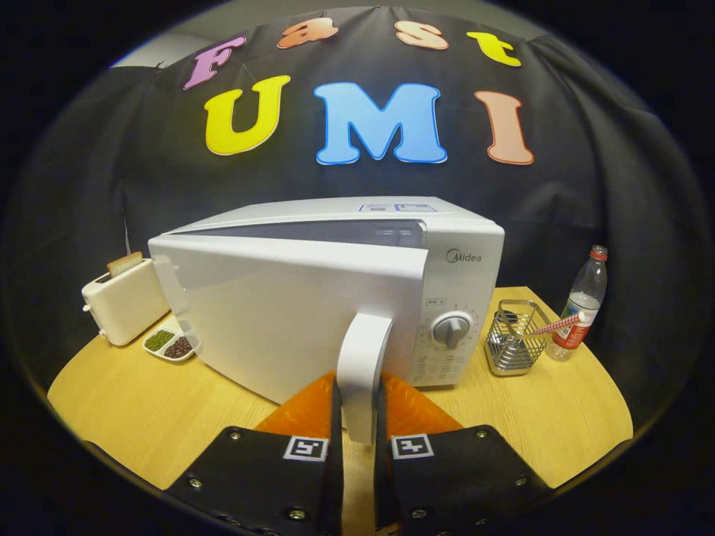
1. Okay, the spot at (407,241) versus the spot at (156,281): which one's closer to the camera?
the spot at (407,241)
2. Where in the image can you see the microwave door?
(293,316)
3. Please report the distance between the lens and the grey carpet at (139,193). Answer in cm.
no grey carpet visible
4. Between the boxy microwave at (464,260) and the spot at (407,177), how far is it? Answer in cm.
about 48.2 cm
